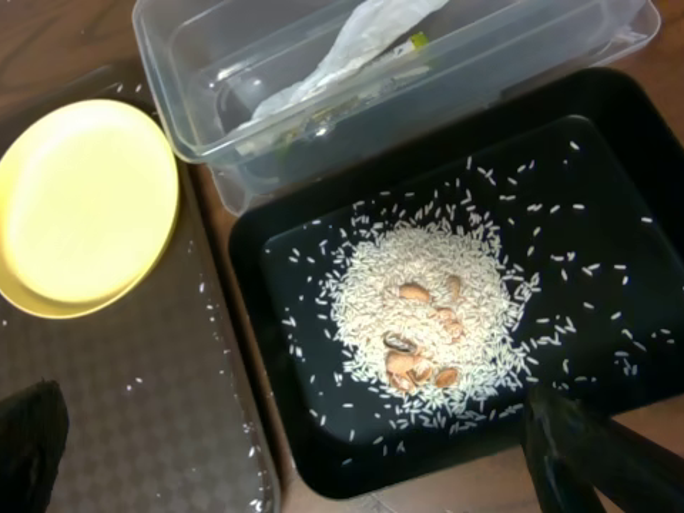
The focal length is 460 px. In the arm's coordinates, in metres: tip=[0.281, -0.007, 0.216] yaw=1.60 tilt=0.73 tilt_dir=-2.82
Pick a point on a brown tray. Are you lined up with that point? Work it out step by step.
Brown tray: pixel (167, 453)
Spot straight below the gripper: (374, 393)
Gap right in the picture ≈ -0.147 m
Gap up in the picture ≈ -0.044 m
Picture right, in the arm's axes = (cos(yaw), sin(yaw)) = (cos(1.60), sin(1.60)) = (-0.029, 1.000)
Picture up, in the arm's axes = (-sin(yaw), cos(yaw)) = (-1.000, -0.029)
Move = gap right × picture right + gap up × picture up = -0.147 × (-0.029, 1.000) + (-0.044) × (-1.000, -0.029) = (0.048, -0.146) m
Target = tip + move = (0.281, -0.007) + (0.048, -0.146) = (0.329, -0.153) m
Length of the move = √(0.048² + (-0.146)²) = 0.154 m
Lined up (within 0.02 m)? 0.154 ≥ 0.02, so no
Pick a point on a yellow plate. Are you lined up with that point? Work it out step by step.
Yellow plate: pixel (81, 194)
Spot straight below the gripper: (374, 393)
Gap right in the picture ≈ -0.237 m
Gap up in the picture ≈ 0.158 m
Picture right, in the arm's axes = (cos(yaw), sin(yaw)) = (cos(1.60), sin(1.60)) = (-0.029, 1.000)
Picture up, in the arm's axes = (-sin(yaw), cos(yaw)) = (-1.000, -0.029)
Move = gap right × picture right + gap up × picture up = -0.237 × (-0.029, 1.000) + 0.158 × (-1.000, -0.029) = (-0.151, -0.242) m
Target = tip + move = (0.281, -0.007) + (-0.151, -0.242) = (0.130, -0.249) m
Length of the move = √((-0.151)² + (-0.242)²) = 0.285 m
Lined up (within 0.02 m)? 0.285 ≥ 0.02, so no
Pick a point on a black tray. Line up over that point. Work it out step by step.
Black tray: pixel (629, 175)
Spot straight below the gripper: (374, 393)
Gap right in the picture ≈ 0.166 m
Gap up in the picture ≈ 0.134 m
Picture right, in the arm's axes = (cos(yaw), sin(yaw)) = (cos(1.60), sin(1.60)) = (-0.029, 1.000)
Picture up, in the arm's axes = (-sin(yaw), cos(yaw)) = (-1.000, -0.029)
Move = gap right × picture right + gap up × picture up = 0.166 × (-0.029, 1.000) + 0.134 × (-1.000, -0.029) = (-0.139, 0.162) m
Target = tip + move = (0.281, -0.007) + (-0.139, 0.162) = (0.142, 0.155) m
Length of the move = √((-0.139)² + 0.162²) = 0.213 m
Lined up before moving (within 0.02 m)? 0.213 ≥ 0.02, so no
